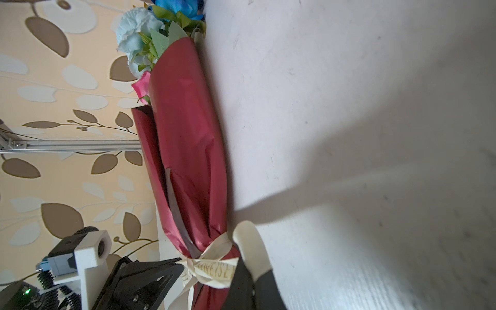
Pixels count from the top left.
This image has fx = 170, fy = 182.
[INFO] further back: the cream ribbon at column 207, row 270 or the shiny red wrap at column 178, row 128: the shiny red wrap
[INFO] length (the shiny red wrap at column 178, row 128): 8.2 inches
